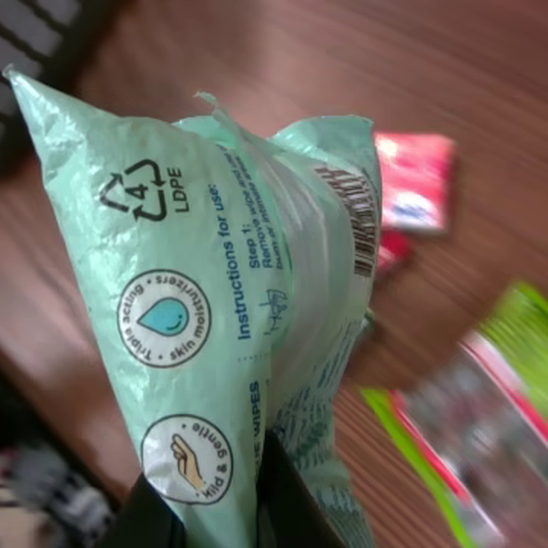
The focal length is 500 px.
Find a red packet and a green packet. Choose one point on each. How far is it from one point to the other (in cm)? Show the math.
Red packet: at (413, 154), depth ~ 38.9 cm
Green packet: at (530, 420), depth ~ 34.2 cm
Difference in the image plane ~ 20.7 cm
Depth difference = 38.9 - 34.2 = 4.7 cm
Distance = sqrt(difference in the image plane**2 + depth difference**2) = sqrt(20.7**2 + 4.7**2) = 21.2 cm
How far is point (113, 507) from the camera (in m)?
0.461
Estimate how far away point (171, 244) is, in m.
0.069
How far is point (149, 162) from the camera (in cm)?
7.1
